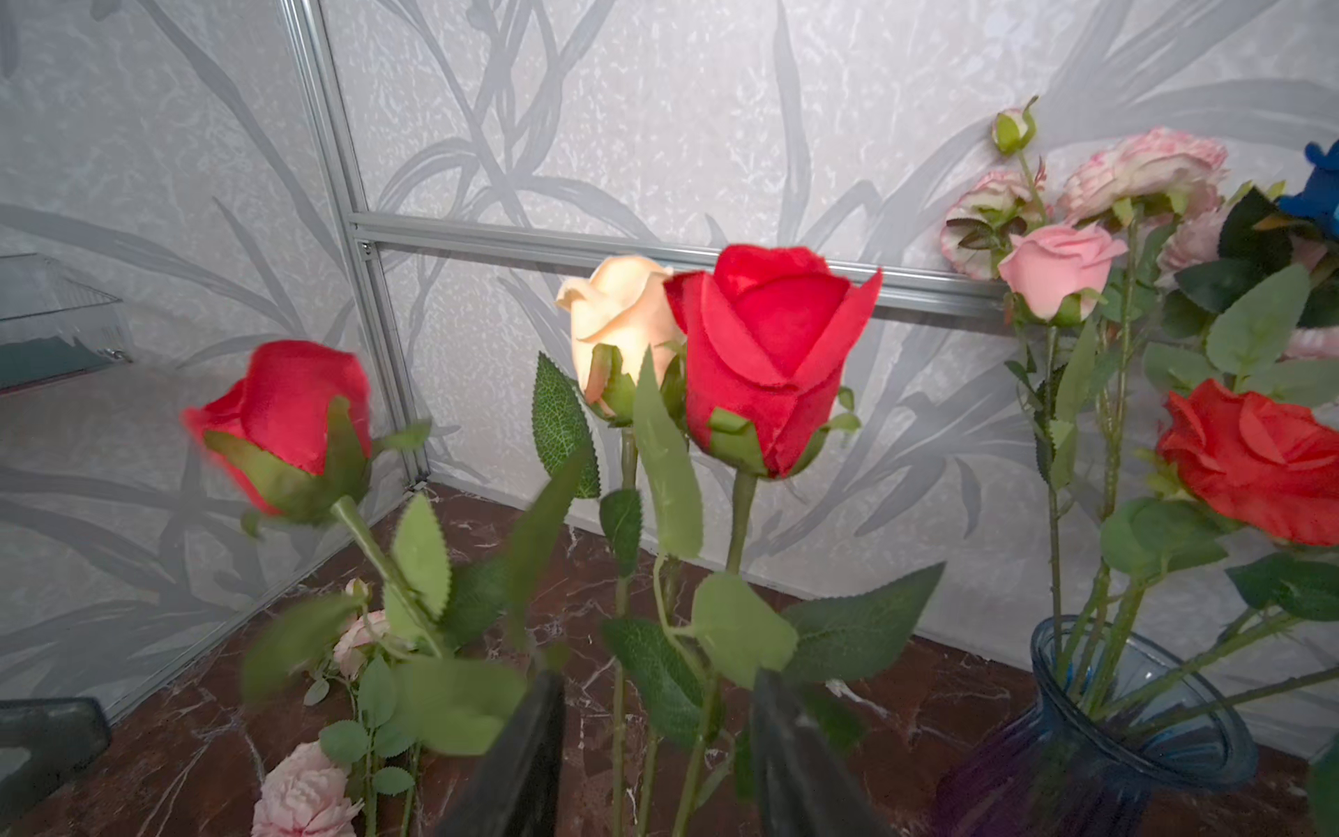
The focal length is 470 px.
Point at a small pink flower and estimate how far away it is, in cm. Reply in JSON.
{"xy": [1057, 263], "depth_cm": 28.8}
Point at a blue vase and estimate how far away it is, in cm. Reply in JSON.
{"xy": [1057, 777], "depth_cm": 31.1}
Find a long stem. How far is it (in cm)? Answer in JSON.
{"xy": [699, 745], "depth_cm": 17.1}
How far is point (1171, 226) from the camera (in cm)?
29.6
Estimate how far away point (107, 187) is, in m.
0.461
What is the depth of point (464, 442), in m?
0.802
